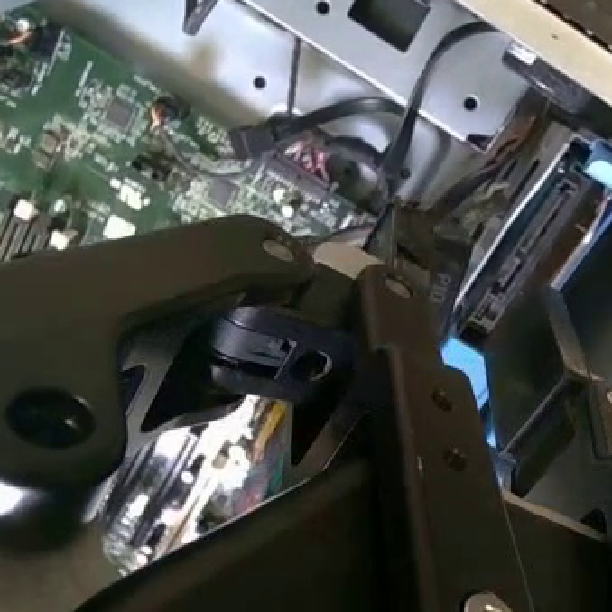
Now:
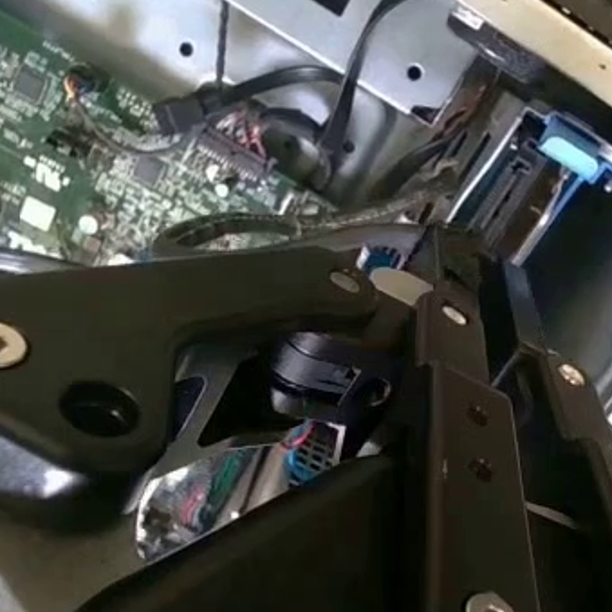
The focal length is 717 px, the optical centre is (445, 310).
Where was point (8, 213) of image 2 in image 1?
[93, 230]
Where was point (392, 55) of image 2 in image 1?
[451, 87]
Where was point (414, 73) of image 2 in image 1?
[470, 103]
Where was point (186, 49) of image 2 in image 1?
[260, 82]
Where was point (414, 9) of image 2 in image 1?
[472, 47]
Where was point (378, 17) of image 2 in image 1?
[439, 53]
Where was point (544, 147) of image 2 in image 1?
[589, 169]
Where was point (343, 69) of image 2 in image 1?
[406, 101]
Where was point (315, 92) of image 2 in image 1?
[375, 122]
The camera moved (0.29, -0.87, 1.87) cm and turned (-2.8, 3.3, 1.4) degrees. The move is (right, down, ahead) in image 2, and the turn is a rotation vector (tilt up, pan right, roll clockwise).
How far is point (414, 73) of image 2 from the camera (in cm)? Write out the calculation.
Match in image 1: (470, 103)
Lens distortion: small
Without the rotation = (470, 103) rotated by (2.8, -3.3, -1.4) degrees = (423, 64)
Shift in x = 423 - 414 = 9 px, too small to triangulate
Depth by eye ≈ 23.6 cm
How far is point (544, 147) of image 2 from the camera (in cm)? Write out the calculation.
Match in image 1: (589, 169)
Lens distortion: small
Without the rotation = (589, 169) rotated by (2.8, -3.3, -1.4) degrees = (544, 131)
Shift in y = 131 - 147 = -16 px
Pixels from centre = 131 - 310 = -179 px
Depth = (focal length · move down - pixels from centre · move ahead) / shift = (717 · (-0.87) - (-179) · 1.87) / (-16) = (-623.79 - (-334.73)) / (-16) = -289.06 / (-16) = 18.1 cm
